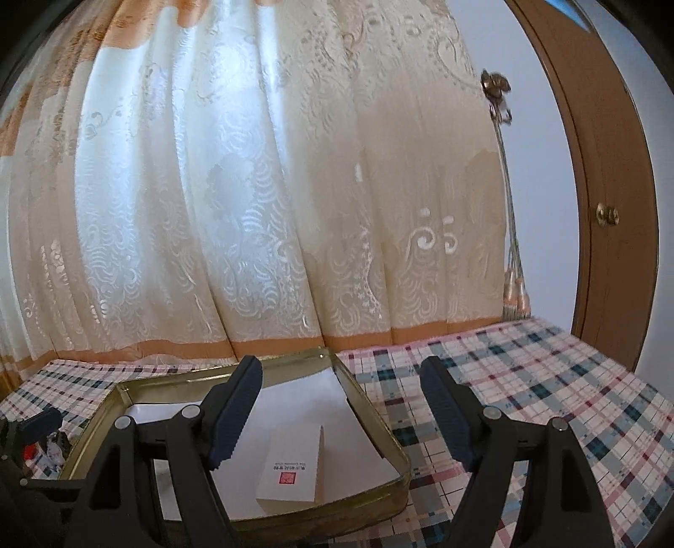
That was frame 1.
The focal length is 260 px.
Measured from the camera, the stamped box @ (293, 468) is 15.1 centimetres away.
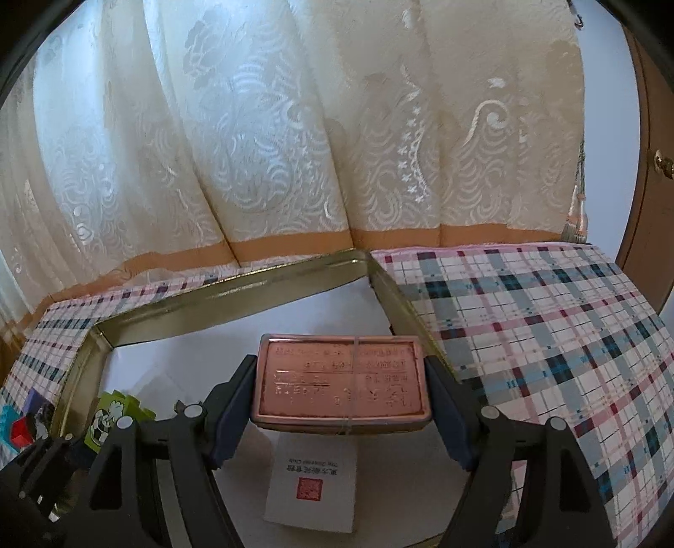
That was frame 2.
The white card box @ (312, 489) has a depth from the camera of 8.9 centimetres.
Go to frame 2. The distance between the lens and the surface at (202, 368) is 18.1 centimetres.
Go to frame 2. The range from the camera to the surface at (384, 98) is 18.3 centimetres.
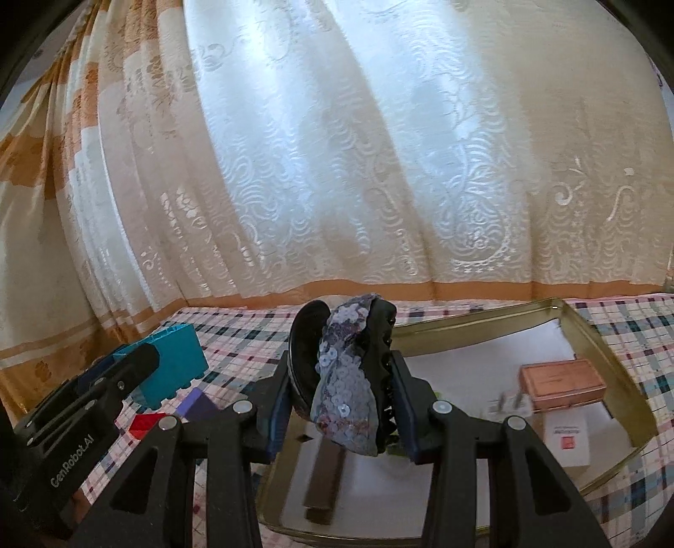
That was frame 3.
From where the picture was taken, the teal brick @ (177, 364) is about 14.8 centimetres away.
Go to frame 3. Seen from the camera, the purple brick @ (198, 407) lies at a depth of 23.1 centimetres.
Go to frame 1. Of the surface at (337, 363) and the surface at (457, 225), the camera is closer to the surface at (337, 363).
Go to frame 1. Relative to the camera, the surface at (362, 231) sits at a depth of 33.2 centimetres.
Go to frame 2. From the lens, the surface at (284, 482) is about 9.3 centimetres away.
